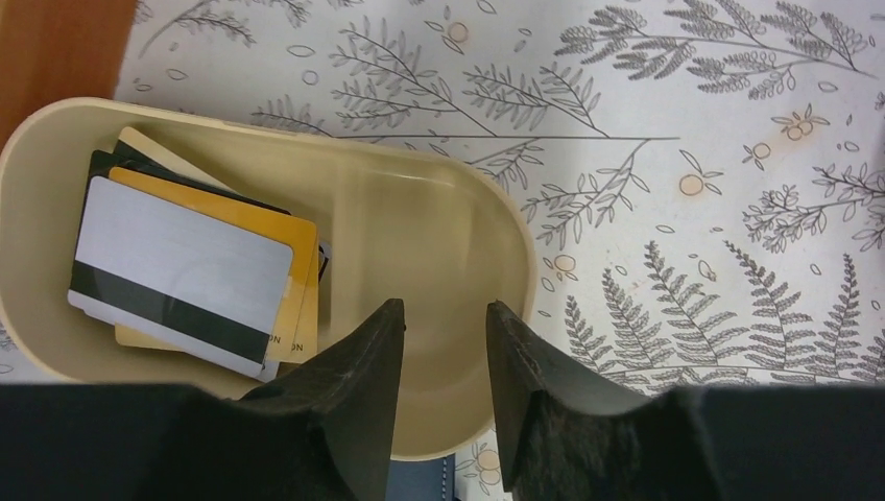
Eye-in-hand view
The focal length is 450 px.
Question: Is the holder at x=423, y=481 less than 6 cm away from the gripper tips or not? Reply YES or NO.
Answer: NO

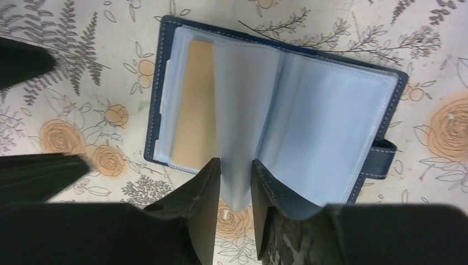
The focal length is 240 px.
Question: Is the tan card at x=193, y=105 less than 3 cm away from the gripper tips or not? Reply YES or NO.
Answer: NO

